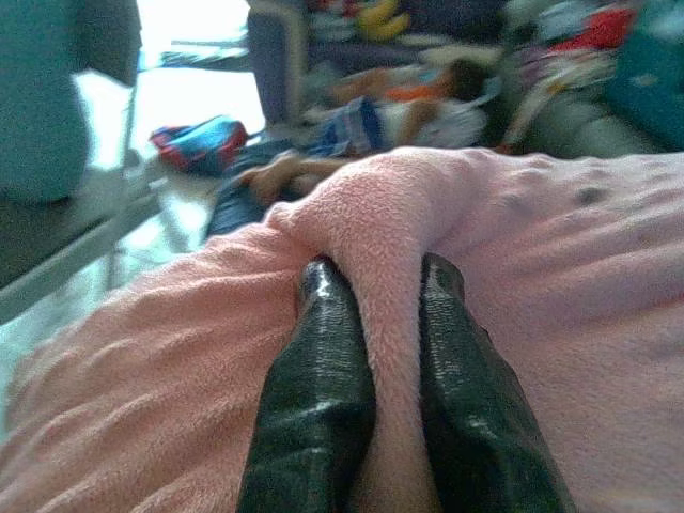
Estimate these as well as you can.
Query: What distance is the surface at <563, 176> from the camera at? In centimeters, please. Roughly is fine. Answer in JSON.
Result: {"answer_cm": 14}
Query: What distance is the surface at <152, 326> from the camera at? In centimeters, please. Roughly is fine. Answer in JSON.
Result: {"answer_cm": 11}
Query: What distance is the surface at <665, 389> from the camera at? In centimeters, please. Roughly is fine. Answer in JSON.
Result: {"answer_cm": 8}
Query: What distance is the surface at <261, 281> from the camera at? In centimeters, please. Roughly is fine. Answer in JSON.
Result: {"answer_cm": 11}
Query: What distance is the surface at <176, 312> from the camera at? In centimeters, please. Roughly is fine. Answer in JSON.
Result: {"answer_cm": 11}
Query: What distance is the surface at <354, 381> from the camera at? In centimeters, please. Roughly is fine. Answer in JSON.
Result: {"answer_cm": 6}
